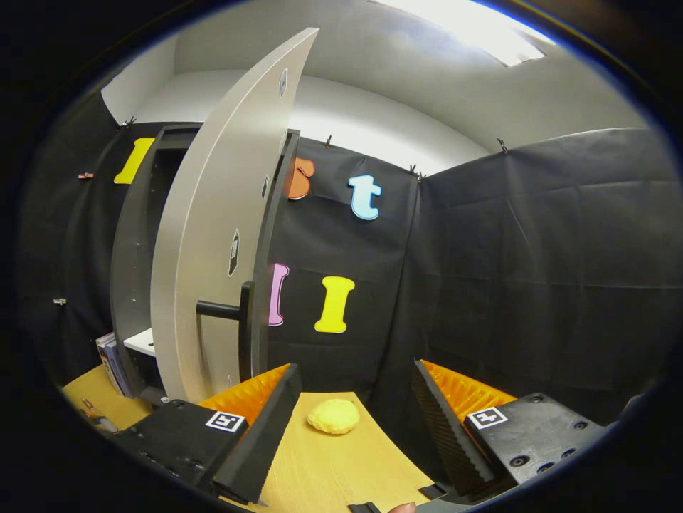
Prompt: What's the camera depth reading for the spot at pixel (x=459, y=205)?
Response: 40.5 cm

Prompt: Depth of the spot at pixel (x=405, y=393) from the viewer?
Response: 39.2 cm

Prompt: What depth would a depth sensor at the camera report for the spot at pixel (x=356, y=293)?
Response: 47.4 cm

